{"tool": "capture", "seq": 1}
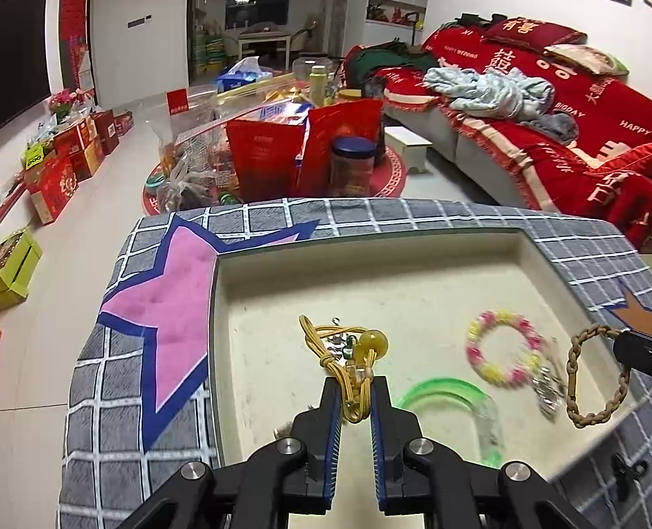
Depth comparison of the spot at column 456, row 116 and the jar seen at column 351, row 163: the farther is the spot at column 456, row 116.
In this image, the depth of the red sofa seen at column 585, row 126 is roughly 1047 millimetres.
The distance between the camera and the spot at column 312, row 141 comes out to 566 millimetres.
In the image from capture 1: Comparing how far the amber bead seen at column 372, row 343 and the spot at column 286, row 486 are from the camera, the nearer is the spot at column 286, row 486.
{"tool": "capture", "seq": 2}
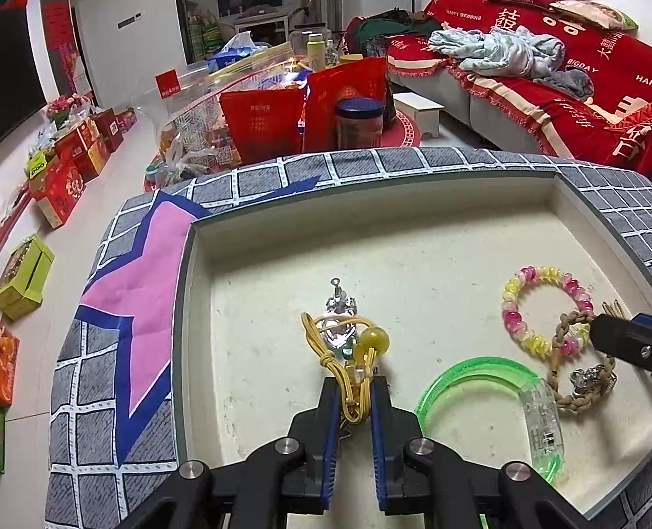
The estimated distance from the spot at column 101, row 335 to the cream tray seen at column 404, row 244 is 216 millimetres.
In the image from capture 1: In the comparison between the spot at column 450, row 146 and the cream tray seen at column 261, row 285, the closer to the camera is the cream tray seen at column 261, row 285.
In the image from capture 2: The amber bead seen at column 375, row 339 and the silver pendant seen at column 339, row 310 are 37 millimetres apart.
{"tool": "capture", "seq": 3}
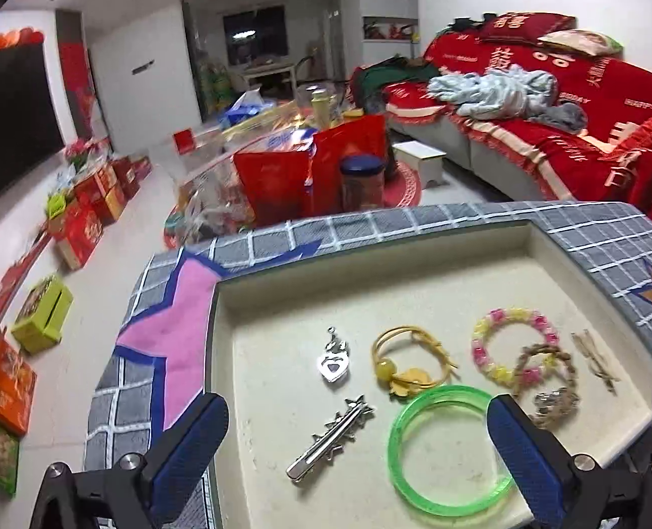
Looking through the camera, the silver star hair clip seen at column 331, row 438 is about 149 millimetres away.
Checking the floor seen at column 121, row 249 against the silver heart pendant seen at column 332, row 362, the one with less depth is the silver heart pendant.
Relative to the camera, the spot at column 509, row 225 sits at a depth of 251 millimetres.
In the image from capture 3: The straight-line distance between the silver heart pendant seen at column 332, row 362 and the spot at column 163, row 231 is 1777 millimetres.
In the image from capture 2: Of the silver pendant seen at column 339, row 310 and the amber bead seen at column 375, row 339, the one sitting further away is the silver pendant.
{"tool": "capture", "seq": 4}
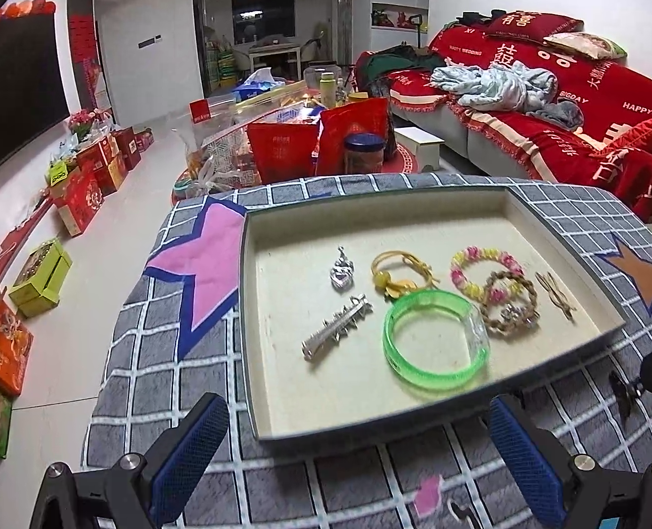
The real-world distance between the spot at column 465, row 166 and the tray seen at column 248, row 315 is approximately 1768 millimetres.
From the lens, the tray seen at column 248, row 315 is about 206 millimetres away.
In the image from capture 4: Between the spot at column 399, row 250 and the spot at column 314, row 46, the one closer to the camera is the spot at column 399, row 250.
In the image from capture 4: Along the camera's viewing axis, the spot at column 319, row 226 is 299 millimetres out.
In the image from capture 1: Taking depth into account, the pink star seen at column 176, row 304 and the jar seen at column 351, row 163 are 482 millimetres apart.
